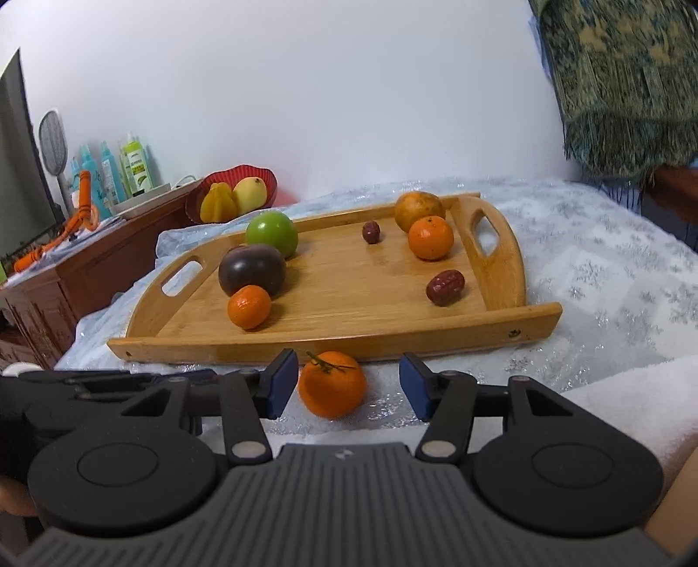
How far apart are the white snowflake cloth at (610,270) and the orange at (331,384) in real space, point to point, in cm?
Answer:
26.1 cm
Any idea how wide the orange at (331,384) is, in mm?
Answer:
40 mm
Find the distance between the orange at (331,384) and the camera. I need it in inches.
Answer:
6.9 in
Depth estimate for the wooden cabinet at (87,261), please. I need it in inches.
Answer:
17.2 in
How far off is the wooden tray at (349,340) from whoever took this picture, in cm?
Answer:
19.6 cm
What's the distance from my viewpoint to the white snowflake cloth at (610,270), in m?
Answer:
0.222 m
